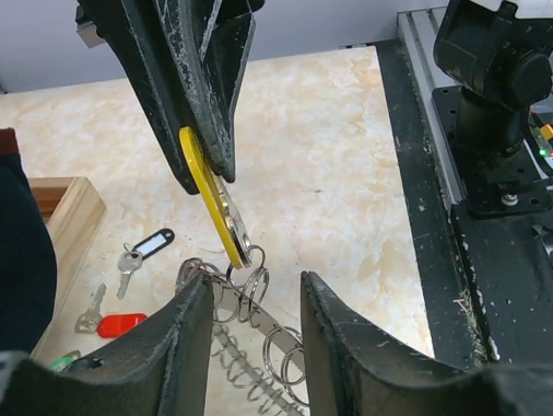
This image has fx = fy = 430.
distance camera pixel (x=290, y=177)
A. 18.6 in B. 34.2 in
A
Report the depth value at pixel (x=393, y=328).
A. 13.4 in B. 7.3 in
A
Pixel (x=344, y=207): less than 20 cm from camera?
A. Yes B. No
B
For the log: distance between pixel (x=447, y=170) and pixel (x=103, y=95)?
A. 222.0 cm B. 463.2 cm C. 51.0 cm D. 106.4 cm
C
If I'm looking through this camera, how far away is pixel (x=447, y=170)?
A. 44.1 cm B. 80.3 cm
A
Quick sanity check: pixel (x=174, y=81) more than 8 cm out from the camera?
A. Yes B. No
A
